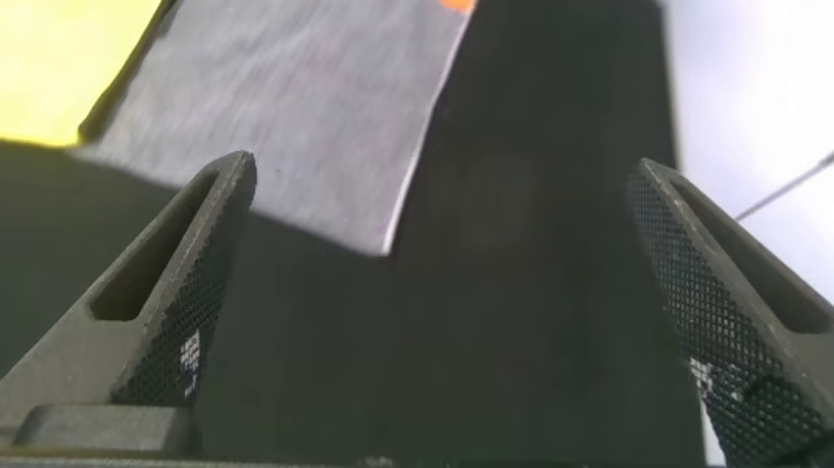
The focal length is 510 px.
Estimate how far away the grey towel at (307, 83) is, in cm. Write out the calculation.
True span ≈ 30.2 cm
Edges: (163, 34), (426, 124)
Span in the image = √((426 - 163)² + (124 - 34)²) = 278 px
Depth = focal length · true span / span in the image = 510 · 30.2 / 278 = 55.4 cm
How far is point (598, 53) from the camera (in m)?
0.573
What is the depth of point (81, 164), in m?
0.472
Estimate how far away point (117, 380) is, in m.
0.067
